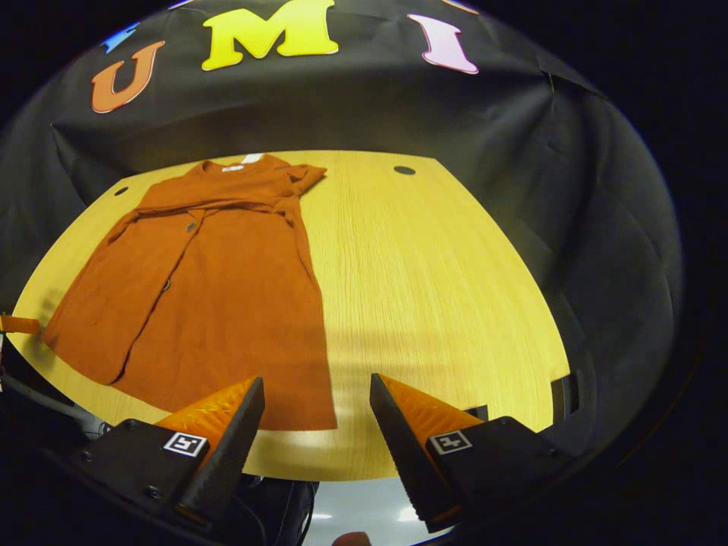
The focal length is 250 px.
### If I'm looking through this camera, how far away is the point at [330, 241]? Reply in plain English.
Roughly 34 centimeters.

### camera to the point at [408, 132] distance pls
Reply in plain English.
The point at [408, 132] sits about 61 centimeters away.

### In terms of distance from the camera, does the point at [358, 320] exceed the point at [270, 247]? Reply YES or NO.
NO

### What's the camera depth reading for the point at [391, 115]? Reply in plain English.
56 centimeters.

### From where this photo was taken, how far away is the point at [257, 368]? Reply in plain English.
Roughly 20 centimeters.

### Find the distance between the point at [467, 406] and the camera. Reply in plain English.
Somewhere near 20 centimeters.

### Calculate the distance from the point at [467, 406] to the point at [408, 132]. Reply in plain English.
approx 74 centimeters

